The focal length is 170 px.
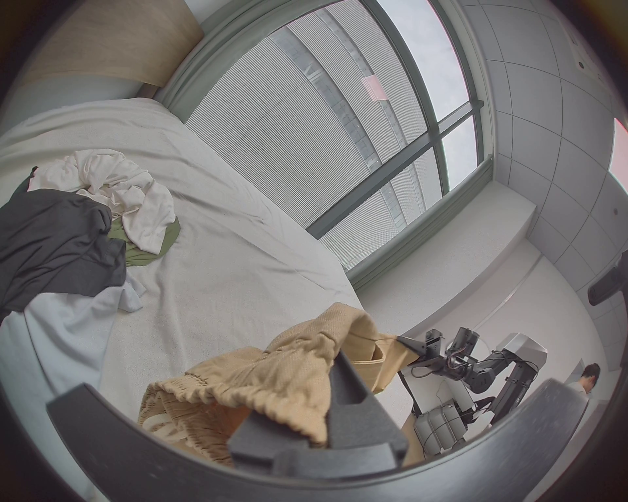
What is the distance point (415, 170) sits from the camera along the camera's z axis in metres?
1.418

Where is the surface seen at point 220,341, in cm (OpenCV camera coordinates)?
(-17.3, 17.0, 26.8)

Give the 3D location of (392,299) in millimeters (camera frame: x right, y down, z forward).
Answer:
(948, 578, 1865)

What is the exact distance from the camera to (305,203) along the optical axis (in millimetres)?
1426

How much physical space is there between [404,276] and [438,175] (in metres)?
1.256

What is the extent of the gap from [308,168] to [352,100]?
24.71 inches

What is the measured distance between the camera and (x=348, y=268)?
200.0cm

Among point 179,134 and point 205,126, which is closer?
point 179,134

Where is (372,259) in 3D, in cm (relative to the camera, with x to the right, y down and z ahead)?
(67.5, 10.1, 186.9)

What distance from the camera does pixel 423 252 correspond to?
187.4 cm

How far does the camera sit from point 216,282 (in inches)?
13.84

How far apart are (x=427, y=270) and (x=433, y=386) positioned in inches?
63.94

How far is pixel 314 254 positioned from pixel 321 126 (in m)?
0.932

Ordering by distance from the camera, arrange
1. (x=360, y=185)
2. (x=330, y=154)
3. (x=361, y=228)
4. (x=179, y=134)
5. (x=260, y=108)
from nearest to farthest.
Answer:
(x=179, y=134)
(x=260, y=108)
(x=330, y=154)
(x=360, y=185)
(x=361, y=228)

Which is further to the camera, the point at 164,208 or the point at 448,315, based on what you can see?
the point at 448,315

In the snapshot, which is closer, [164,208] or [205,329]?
[205,329]

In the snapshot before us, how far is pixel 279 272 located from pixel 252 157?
2.966ft

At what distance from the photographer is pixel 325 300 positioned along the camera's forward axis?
2.594 feet

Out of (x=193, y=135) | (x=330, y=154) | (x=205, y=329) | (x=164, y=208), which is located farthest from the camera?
(x=330, y=154)

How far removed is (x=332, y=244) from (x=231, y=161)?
3.797 feet

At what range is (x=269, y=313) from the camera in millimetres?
429

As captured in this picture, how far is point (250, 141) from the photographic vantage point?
0.978m

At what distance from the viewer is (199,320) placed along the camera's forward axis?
26.2 cm
